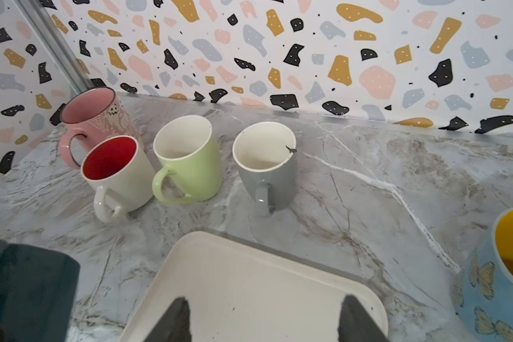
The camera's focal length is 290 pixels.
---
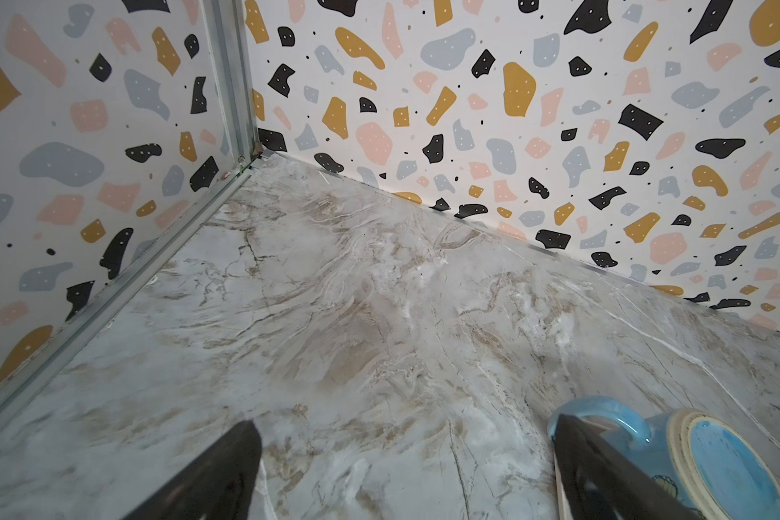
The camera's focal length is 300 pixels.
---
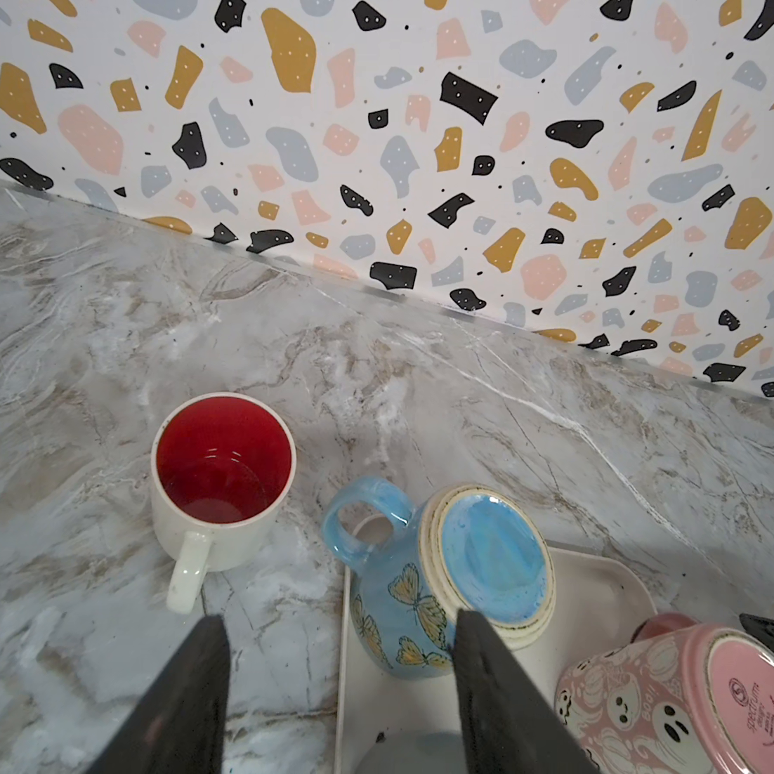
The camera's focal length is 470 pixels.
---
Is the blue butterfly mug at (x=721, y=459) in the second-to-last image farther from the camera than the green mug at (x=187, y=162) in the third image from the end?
no
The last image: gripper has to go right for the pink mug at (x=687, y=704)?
yes
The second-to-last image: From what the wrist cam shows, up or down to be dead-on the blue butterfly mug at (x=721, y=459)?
down
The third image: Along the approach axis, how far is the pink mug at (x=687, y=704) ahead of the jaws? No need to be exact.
7 centimetres
